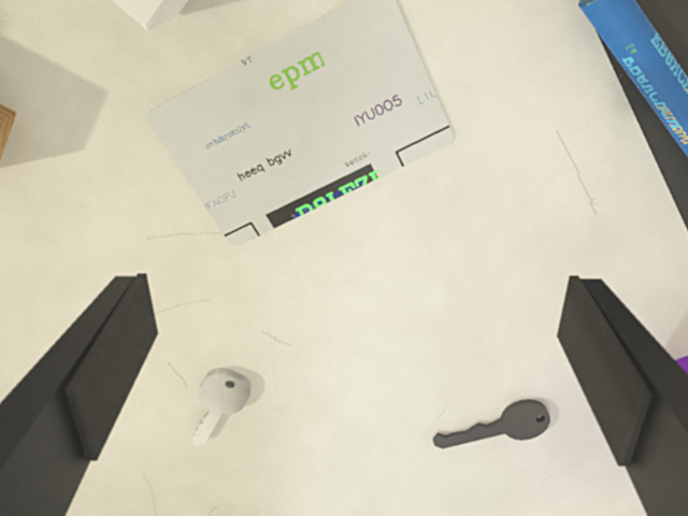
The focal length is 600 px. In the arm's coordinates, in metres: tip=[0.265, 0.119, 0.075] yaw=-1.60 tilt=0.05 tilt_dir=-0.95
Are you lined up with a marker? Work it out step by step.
Marker: at (685, 115)
Spot straight below the gripper: (346, 170)
Gap right in the image ≈ 0.104 m
Gap up in the image ≈ 0.020 m
Image right, in the arm's axes = (cos(yaw), sin(yaw)) = (cos(-1.60), sin(-1.60)) = (-0.029, -1.000)
Image up, in the arm's axes = (-sin(yaw), cos(yaw)) = (1.000, -0.029)
Move = gap right × image right + gap up × image up = 0.104 × (-0.029, -1.000) + 0.020 × (1.000, -0.029) = (0.017, -0.105) m
New position = tip + move = (0.265, 0.119) + (0.017, -0.105) = (0.282, 0.014) m
Length of the move = √(0.017² + (-0.105)²) = 0.106 m
Lined up (within 0.02 m)? 0.106 ≥ 0.02, so no
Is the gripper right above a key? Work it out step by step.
Key: at (220, 399)
Spot straight below the gripper: (346, 170)
Gap right in the image ≈ -0.050 m
Gap up in the image ≈ -0.096 m
Image right, in the arm's axes = (cos(yaw), sin(yaw)) = (cos(-1.60), sin(-1.60)) = (-0.029, -1.000)
Image up, in the arm's axes = (-sin(yaw), cos(yaw)) = (1.000, -0.029)
Move = gap right × image right + gap up × image up = -0.050 × (-0.029, -1.000) + (-0.096) × (1.000, -0.029) = (-0.095, 0.053) m
New position = tip + move = (0.265, 0.119) + (-0.095, 0.053) = (0.170, 0.172) m
Length of the move = √((-0.095)² + 0.053²) = 0.109 m
Lined up (within 0.02 m)? 0.109 ≥ 0.02, so no
